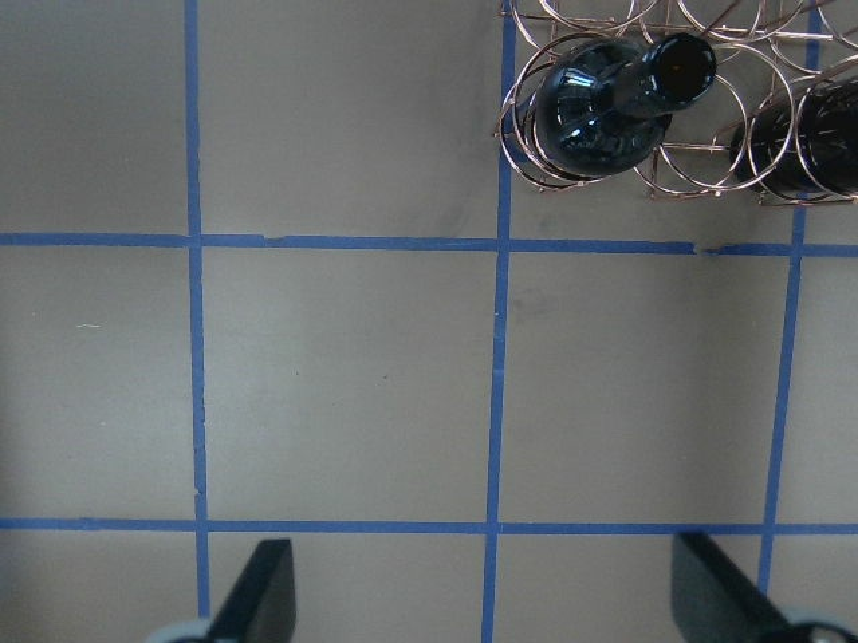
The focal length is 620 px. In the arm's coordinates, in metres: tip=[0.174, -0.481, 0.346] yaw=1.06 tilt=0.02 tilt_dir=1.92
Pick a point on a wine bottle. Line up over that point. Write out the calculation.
Wine bottle: pixel (597, 113)
Spot straight below the gripper: (442, 359)
Gap right in the image ≈ 0.073 m
Gap up in the image ≈ 0.148 m
Image right, in the arm's axes = (cos(yaw), sin(yaw)) = (cos(1.06), sin(1.06)) = (0.489, 0.872)
Image up, in the arm's axes = (-sin(yaw), cos(yaw)) = (-0.872, 0.489)
Move = gap right * image right + gap up * image up = 0.073 * (0.489, 0.872) + 0.148 * (-0.872, 0.489) = (-0.093, 0.136) m
Goal = tip + move = (0.174, -0.481) + (-0.093, 0.136) = (0.081, -0.345) m
Distance to move = sqrt((-0.093)^2 + 0.136^2) = 0.165 m
Lined up already (within 0.02 m)? 0.165 >= 0.02, so no
